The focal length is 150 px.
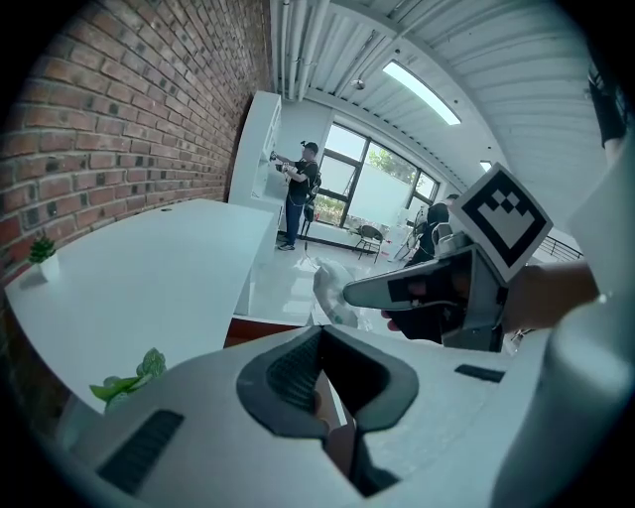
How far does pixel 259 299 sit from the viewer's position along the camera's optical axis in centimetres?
126.8

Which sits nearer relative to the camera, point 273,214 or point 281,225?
point 273,214

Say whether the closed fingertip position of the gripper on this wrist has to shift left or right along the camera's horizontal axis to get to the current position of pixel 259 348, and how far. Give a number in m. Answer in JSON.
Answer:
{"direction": "left", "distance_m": 0.041}

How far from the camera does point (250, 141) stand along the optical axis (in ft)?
4.273

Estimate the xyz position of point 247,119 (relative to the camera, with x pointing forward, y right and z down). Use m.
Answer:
(1.193, -0.762, -1.405)

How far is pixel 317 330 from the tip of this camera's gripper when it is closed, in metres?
0.016

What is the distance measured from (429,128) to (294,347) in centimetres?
394.6

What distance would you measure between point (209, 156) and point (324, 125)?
8.521 ft

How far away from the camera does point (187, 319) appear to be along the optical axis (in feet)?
0.590

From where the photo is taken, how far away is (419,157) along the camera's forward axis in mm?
3078

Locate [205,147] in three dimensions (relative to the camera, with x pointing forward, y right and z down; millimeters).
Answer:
(820, -842, -776)

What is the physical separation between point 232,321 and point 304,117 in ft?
11.421

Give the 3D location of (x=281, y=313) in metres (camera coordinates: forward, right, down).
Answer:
(1.210, -0.326, 0.527)

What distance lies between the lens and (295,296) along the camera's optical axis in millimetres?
1479

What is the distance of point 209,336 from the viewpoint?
0.574 ft

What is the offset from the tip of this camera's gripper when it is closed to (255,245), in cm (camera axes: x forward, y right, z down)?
(41.0, -24.0, -7.6)

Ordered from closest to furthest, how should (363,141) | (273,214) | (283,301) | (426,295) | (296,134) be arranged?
1. (426,295)
2. (273,214)
3. (283,301)
4. (296,134)
5. (363,141)

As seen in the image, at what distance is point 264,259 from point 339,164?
2.682 metres

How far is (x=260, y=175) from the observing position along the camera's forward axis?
6.367ft

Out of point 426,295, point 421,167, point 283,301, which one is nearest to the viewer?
point 426,295

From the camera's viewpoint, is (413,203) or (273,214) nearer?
(273,214)

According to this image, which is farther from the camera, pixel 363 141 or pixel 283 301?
pixel 363 141

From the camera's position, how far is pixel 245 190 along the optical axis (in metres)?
1.507

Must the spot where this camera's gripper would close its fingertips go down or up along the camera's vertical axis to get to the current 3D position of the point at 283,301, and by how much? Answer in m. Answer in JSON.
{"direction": "down", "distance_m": 0.414}

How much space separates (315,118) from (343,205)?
6.543 ft

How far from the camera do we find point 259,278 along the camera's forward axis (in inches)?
60.99

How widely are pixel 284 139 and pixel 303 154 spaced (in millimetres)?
842
